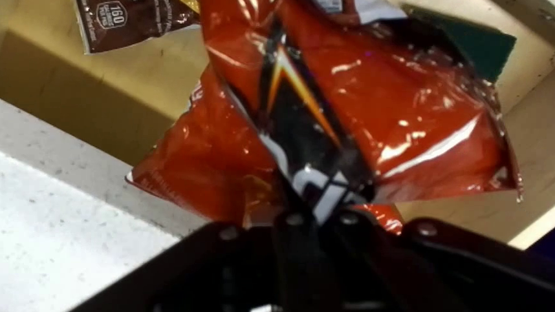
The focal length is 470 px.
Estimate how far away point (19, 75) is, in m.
0.34
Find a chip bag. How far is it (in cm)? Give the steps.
Position in the image: (344, 113)
Edge pixels: (209, 66), (509, 146)
Apparent size = sqrt((509 - 209)^2 + (146 - 66)^2) = 310 px
Real size: about 8.7 cm
Distance from the camera = focal length * real size / apparent size = 470 * 8.7 / 310 = 13.2 cm
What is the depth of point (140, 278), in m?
0.10
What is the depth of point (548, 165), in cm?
27.9
